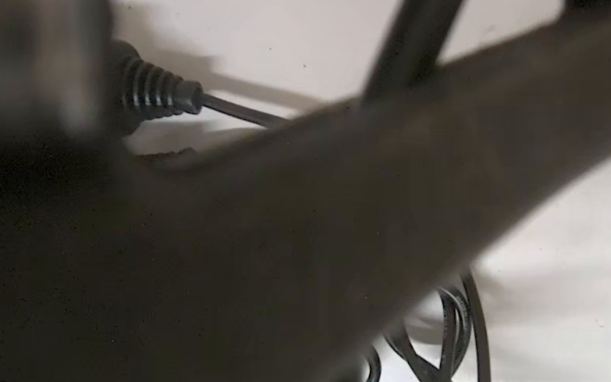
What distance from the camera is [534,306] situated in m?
0.190

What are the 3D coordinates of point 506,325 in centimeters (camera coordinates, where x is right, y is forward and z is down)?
(7.9, 19.3, 4.9)

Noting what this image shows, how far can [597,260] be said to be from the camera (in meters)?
0.184

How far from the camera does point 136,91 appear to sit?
0.689 feet

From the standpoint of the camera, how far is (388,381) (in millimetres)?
206

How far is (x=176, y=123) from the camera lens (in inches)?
9.11

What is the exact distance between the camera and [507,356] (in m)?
0.192

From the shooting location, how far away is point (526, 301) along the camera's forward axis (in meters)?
0.191

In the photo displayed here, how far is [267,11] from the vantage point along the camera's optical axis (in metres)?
0.222

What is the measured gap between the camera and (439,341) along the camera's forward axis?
20.0 cm
